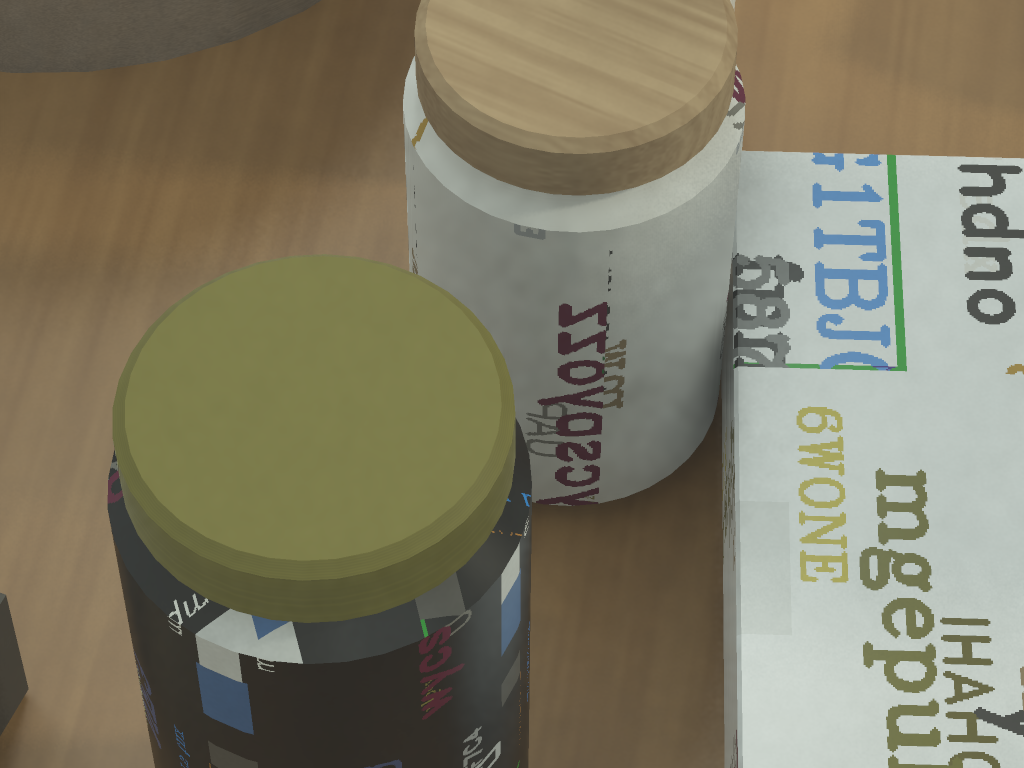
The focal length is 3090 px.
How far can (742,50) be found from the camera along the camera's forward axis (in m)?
0.689

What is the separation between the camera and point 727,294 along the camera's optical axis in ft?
1.950

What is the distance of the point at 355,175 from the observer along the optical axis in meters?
0.667

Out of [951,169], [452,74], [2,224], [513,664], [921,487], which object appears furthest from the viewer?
[2,224]

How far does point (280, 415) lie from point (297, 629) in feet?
0.101

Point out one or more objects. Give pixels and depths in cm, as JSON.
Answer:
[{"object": "jar", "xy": [324, 524], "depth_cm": 43.1}]

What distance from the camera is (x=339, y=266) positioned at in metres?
0.459

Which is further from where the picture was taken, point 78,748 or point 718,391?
point 718,391

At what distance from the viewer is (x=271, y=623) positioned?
441 millimetres

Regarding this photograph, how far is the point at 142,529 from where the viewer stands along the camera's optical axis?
1.449ft

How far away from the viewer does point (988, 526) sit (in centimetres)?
56.5

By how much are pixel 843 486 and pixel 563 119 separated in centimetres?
9.3

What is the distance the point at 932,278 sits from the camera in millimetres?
600

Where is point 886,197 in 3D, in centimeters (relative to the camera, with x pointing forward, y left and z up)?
(61.2, -7.4, 3.7)

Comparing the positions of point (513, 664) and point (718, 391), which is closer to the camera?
point (513, 664)

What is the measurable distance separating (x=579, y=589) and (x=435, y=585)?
6.52 inches

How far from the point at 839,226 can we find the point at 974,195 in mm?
28

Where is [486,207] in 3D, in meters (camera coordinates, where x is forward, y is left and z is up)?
(0.542, 0.004, 0.031)
